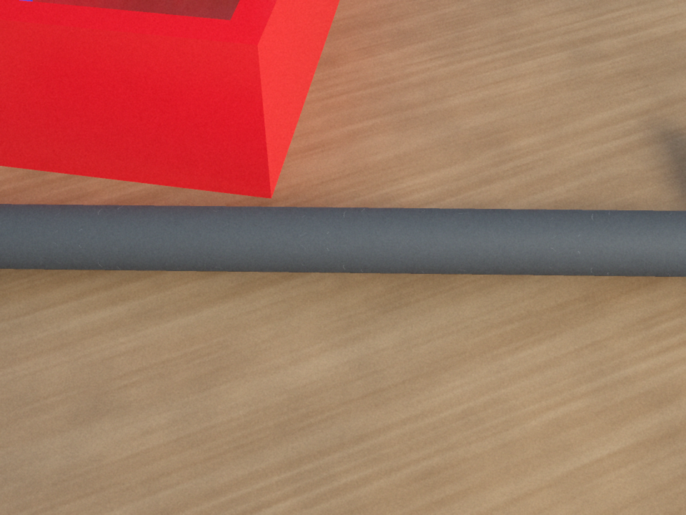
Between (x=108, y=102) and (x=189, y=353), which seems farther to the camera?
(x=108, y=102)

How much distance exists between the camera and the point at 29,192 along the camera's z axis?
15.34 inches

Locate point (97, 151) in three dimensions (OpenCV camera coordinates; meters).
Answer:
(-0.102, -0.044, 0.384)

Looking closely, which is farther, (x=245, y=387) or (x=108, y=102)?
(x=108, y=102)

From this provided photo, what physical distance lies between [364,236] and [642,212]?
0.104 meters

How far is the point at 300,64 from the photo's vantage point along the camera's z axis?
0.410 metres

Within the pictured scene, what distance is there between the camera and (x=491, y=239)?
33.6 centimetres

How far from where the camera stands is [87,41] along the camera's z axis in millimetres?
344

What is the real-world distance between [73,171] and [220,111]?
0.264 feet

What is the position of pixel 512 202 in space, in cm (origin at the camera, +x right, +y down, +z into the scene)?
(7.0, -2.3, 38.2)

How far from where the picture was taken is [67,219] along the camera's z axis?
1.120ft

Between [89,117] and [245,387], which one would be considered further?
[89,117]

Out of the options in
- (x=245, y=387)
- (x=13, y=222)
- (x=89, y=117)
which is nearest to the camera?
(x=245, y=387)

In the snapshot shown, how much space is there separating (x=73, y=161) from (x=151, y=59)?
7.1 cm

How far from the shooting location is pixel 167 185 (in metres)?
0.391

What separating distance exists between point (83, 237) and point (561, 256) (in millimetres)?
175

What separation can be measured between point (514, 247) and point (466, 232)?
18mm

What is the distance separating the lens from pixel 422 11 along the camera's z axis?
18.96 inches

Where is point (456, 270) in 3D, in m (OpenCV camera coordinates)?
(0.042, 0.005, 0.343)

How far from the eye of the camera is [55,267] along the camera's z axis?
13.71 inches

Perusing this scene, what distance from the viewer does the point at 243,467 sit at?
29.9 cm

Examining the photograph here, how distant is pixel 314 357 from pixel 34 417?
0.097m

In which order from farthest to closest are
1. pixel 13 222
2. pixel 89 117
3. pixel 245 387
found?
pixel 89 117 > pixel 13 222 > pixel 245 387
